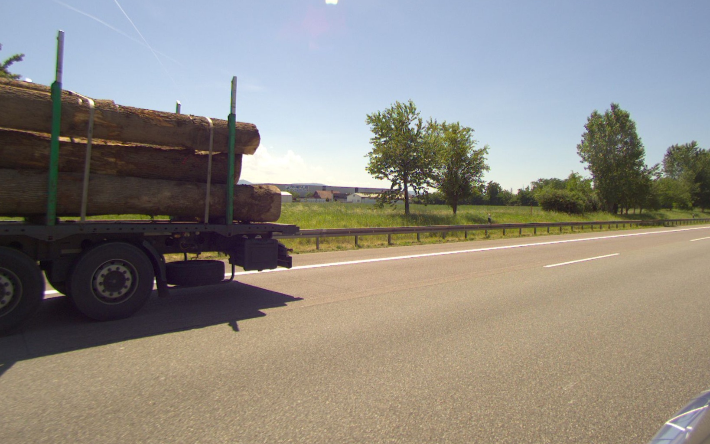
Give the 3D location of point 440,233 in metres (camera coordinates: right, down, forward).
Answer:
(4.45, 0.54, 22.77)

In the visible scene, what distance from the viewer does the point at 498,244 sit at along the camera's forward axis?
18.5 metres

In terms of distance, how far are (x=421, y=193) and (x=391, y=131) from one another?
465 centimetres

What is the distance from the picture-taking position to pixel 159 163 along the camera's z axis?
20.7 ft

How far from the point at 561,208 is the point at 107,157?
1821 inches

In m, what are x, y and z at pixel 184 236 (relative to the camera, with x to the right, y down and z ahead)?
(-2.86, 0.23, 7.08)

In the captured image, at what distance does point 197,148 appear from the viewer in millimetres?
6900

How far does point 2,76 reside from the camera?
563 cm

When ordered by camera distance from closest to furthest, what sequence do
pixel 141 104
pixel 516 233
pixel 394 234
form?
pixel 141 104 < pixel 394 234 < pixel 516 233

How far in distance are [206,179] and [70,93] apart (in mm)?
2292

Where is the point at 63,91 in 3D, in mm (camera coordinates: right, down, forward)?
(-4335, -1865, 6133)

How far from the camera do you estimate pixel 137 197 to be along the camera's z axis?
5834 mm

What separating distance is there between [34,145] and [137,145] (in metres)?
1.18

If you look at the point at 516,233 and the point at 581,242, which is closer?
the point at 581,242

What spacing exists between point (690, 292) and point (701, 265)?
208 inches

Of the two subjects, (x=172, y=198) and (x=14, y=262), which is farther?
(x=172, y=198)

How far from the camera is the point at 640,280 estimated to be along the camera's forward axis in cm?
933

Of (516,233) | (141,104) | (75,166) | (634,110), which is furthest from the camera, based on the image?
(634,110)

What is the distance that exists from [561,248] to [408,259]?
7.44m

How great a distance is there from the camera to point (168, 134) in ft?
20.2

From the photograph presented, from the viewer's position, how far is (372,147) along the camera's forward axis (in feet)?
80.3

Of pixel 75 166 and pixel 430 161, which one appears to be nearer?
pixel 75 166

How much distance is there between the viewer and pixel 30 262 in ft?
16.3
